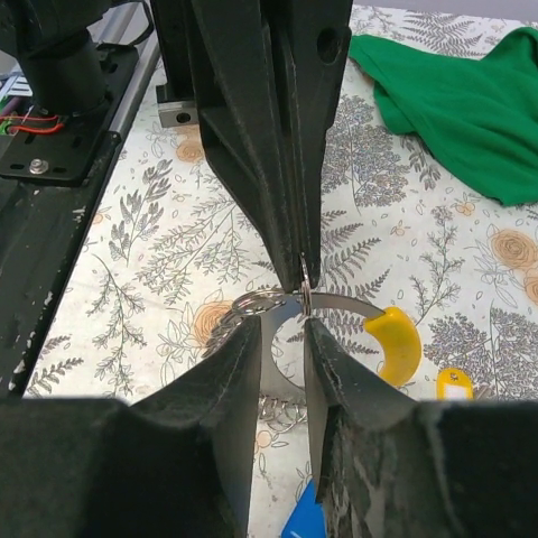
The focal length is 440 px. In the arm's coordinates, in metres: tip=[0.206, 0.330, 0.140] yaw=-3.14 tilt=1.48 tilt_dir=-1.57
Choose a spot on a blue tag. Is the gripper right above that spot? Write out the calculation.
Blue tag: pixel (304, 516)
Spot straight below the gripper: (271, 434)
Gap right in the image ≈ 0.018 m
Gap up in the image ≈ -0.043 m
Image right, in the arm's axes = (cos(yaw), sin(yaw)) = (cos(-3.14), sin(-3.14)) = (-1.000, -0.002)
Image up, in the arm's axes = (-sin(yaw), cos(yaw)) = (0.002, -1.000)
Move = gap right · image right + gap up · image up = 0.018 · (-1.000, -0.002) + (-0.043) · (0.002, -1.000) = (-0.018, 0.043) m
Target = tip + move = (0.206, 0.330) + (-0.018, 0.043) = (0.188, 0.373) m
Distance to move = √((-0.018)² + 0.043²) = 0.047 m
Lined up (within 0.02 m)? 0.047 ≥ 0.02, so no
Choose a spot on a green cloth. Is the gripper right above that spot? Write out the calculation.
Green cloth: pixel (532, 122)
Spot straight below the gripper: (271, 434)
Gap right in the image ≈ 0.220 m
Gap up in the image ≈ 0.253 m
Image right, in the arm's axes = (cos(yaw), sin(yaw)) = (cos(-3.14), sin(-3.14)) = (-1.000, -0.002)
Image up, in the arm's axes = (-sin(yaw), cos(yaw)) = (0.002, -1.000)
Move = gap right · image right + gap up · image up = 0.220 · (-1.000, -0.002) + 0.253 · (0.002, -1.000) = (-0.219, -0.253) m
Target = tip + move = (0.206, 0.330) + (-0.219, -0.253) = (-0.013, 0.077) m
Distance to move = √((-0.219)² + (-0.253)²) = 0.335 m
Lined up (within 0.02 m)? 0.335 ≥ 0.02, so no
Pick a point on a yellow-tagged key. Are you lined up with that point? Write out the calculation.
Yellow-tagged key: pixel (453, 381)
Spot straight below the gripper: (271, 434)
Gap right in the image ≈ 0.116 m
Gap up in the image ≈ 0.033 m
Image right, in the arm's axes = (cos(yaw), sin(yaw)) = (cos(-3.14), sin(-3.14)) = (-1.000, -0.002)
Image up, in the arm's axes = (-sin(yaw), cos(yaw)) = (0.002, -1.000)
Move = gap right · image right + gap up · image up = 0.116 · (-1.000, -0.002) + 0.033 · (0.002, -1.000) = (-0.116, -0.033) m
Target = tip + move = (0.206, 0.330) + (-0.116, -0.033) = (0.090, 0.297) m
Distance to move = √((-0.116)² + (-0.033)²) = 0.121 m
Lined up (within 0.02 m)? 0.121 ≥ 0.02, so no
